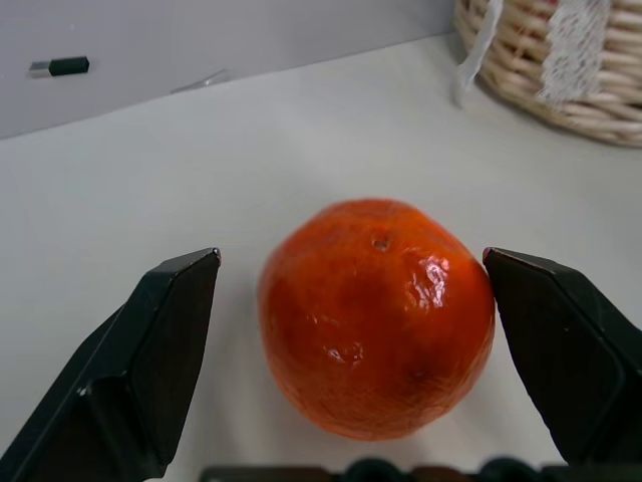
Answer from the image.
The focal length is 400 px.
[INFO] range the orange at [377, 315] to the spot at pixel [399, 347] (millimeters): 8
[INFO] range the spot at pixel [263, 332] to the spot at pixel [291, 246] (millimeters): 25
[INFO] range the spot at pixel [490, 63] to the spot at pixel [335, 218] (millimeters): 183
